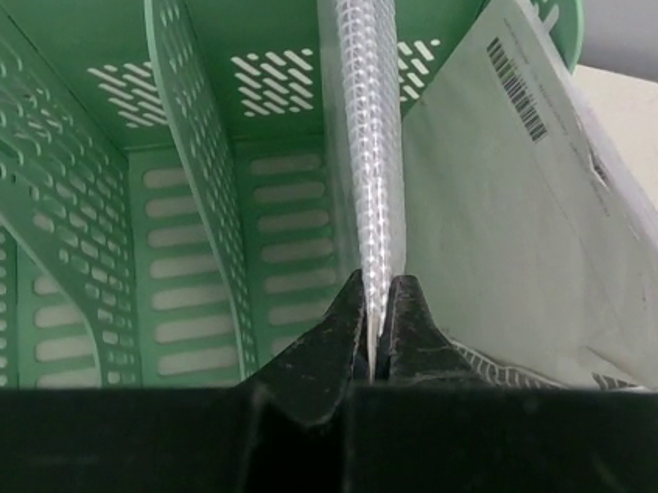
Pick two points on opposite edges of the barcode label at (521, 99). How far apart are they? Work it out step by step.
True span ≈ 5.0 cm
Opposite edges: (490, 42), (542, 136)
Span in the image = √((542 − 490)² + (136 − 42)²) = 107 px
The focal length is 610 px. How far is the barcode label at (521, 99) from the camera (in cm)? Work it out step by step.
Distance = focal length × true span / span in the image = 610 × 5.0 / 107 = 28.5 cm
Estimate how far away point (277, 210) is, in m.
0.478
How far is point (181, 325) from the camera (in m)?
0.445
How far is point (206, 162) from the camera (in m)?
0.316
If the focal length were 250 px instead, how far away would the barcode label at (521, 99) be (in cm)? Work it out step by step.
Distance = focal length × true span / span in the image = 250 × 5.0 / 107 = 11.7 cm
